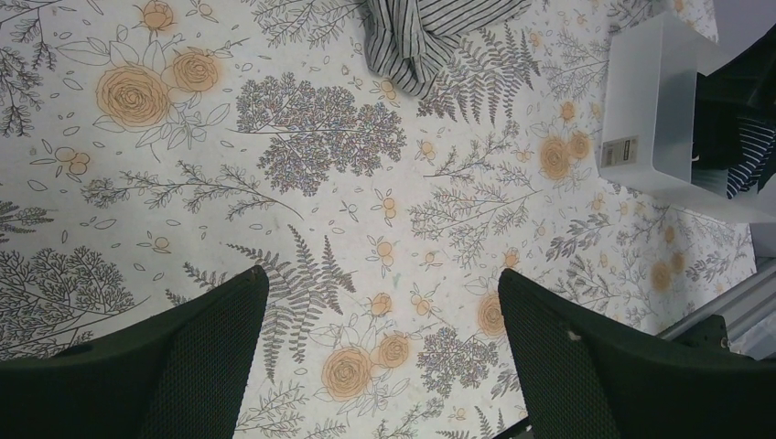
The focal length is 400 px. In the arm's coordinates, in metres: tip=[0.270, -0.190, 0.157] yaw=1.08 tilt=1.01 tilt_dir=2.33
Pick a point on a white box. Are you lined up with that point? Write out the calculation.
White box: pixel (654, 110)
Where the gripper would land, going straight down: (293, 261)
Offset right in the image ≈ 0.339 m
Offset up in the image ≈ 0.146 m
Image right, in the arm's axes = (cos(yaw), sin(yaw)) = (cos(1.08), sin(1.08)) = (0.471, 0.882)
Image up, in the arm's axes = (-sin(yaw), cos(yaw)) = (-0.882, 0.471)
Move = offset right × image right + offset up × image up = 0.339 × (0.471, 0.882) + 0.146 × (-0.882, 0.471) = (0.031, 0.368) m
New position = tip + move = (0.270, -0.190) + (0.031, 0.368) = (0.301, 0.178) m
Length of the move = √(0.031² + 0.368²) = 0.369 m
Lined up (within 0.02 m)? 0.369 ≥ 0.02, so no
